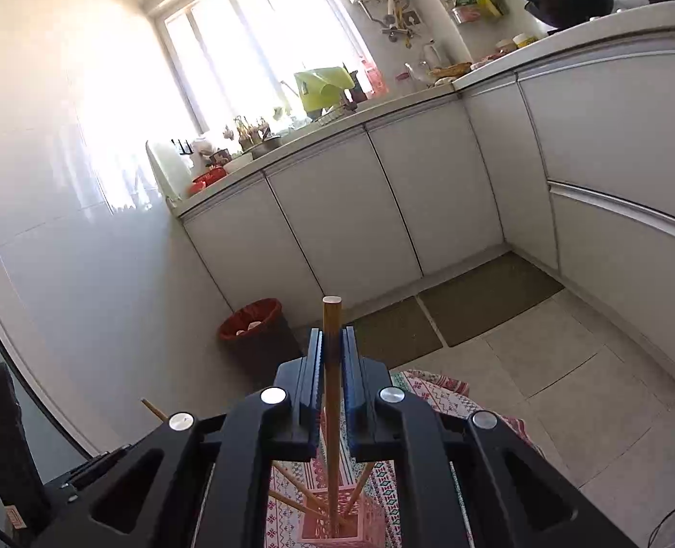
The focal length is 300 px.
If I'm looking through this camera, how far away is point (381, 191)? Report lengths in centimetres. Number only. 105.6
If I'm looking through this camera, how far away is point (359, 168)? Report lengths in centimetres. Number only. 102.2
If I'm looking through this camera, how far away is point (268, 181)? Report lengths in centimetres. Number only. 102.9
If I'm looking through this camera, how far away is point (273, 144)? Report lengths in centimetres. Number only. 131.9
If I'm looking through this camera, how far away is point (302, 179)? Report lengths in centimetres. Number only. 103.1
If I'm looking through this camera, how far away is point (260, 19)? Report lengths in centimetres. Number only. 126.2
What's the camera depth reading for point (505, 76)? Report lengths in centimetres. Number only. 59.8
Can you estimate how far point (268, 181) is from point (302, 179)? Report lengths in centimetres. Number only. 12.7
